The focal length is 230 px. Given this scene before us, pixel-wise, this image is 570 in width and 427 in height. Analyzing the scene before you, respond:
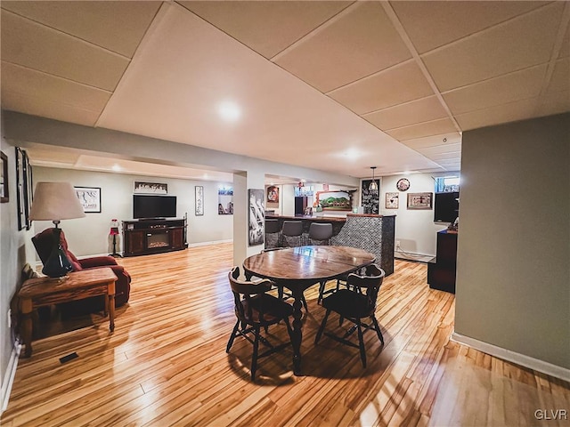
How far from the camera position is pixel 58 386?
6.15 ft

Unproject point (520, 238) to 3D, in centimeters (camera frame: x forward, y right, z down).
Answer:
(219, 220, 24)

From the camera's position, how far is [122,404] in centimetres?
171

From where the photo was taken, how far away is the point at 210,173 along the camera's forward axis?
6.75 meters

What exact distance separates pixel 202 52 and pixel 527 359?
11.8 feet

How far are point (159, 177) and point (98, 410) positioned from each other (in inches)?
265

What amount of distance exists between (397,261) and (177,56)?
6318 mm

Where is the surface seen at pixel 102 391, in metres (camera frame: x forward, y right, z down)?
(1.82, -1.42, 1.39)

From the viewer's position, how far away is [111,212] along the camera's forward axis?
6.50 metres

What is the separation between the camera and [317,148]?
349cm

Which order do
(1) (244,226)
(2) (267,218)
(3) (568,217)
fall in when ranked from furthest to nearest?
1. (2) (267,218)
2. (1) (244,226)
3. (3) (568,217)

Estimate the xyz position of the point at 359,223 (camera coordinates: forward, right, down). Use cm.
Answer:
(482, 153, 21)

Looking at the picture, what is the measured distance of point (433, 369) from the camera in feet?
6.88

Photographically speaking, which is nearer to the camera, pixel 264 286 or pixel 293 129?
pixel 264 286

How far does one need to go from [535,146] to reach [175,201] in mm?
7910

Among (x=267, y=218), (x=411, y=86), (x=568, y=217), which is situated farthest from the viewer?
(x=267, y=218)

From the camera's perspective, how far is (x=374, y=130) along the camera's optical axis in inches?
104

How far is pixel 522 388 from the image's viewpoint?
6.20 feet

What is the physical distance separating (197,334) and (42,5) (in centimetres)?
279

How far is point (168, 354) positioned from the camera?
2.29 metres

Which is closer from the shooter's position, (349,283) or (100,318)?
(349,283)

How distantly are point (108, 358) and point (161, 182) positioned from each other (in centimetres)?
608

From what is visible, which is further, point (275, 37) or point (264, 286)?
point (264, 286)
